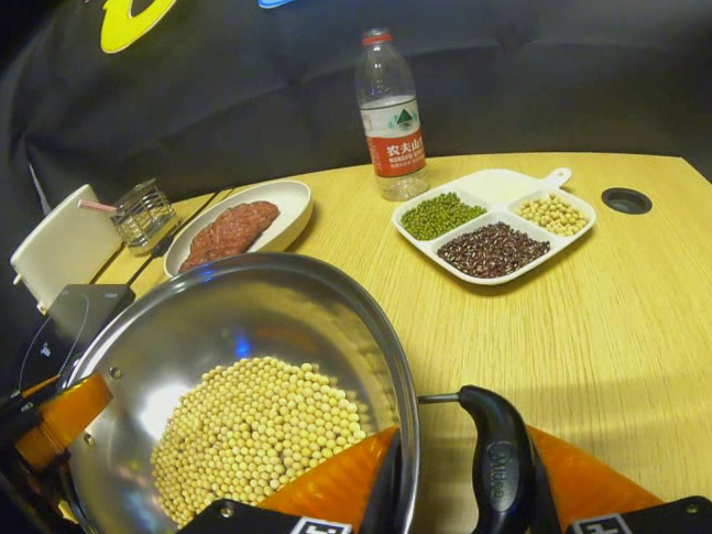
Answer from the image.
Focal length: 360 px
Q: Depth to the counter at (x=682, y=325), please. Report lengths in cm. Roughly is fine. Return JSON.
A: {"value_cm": 16}
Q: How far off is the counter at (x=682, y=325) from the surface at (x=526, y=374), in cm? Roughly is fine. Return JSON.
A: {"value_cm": 12}
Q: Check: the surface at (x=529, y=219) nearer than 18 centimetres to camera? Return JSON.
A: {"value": false}
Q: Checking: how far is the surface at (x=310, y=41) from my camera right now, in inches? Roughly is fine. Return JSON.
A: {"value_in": 16}
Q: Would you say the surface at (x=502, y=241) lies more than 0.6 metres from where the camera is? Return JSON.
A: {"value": false}
